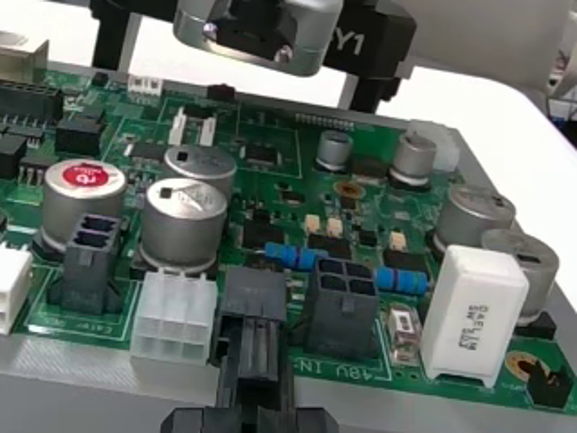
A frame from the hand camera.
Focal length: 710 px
**How much is the width of the white connector?**
About 0.6 inches

**What distance separates the harness plug from the camera?**
About 4.8 inches

**What depth does the camera see the black header at?**
About 5.3 inches

**Guess how far the white connector is from the lens.**
About 5.1 inches

